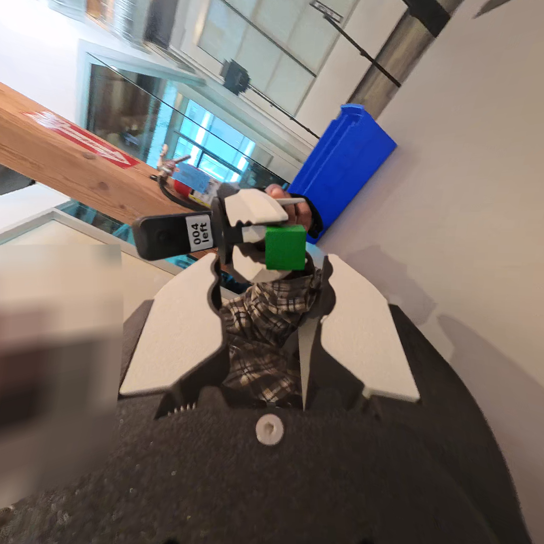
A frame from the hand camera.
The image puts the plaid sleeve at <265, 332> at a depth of 0.46 m.
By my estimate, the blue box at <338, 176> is 0.47 m from the camera.
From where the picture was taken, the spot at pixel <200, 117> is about 4.36 m away.
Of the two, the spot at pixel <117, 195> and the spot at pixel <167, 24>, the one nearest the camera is the spot at pixel <117, 195>.
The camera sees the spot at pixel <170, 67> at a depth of 2.85 m.
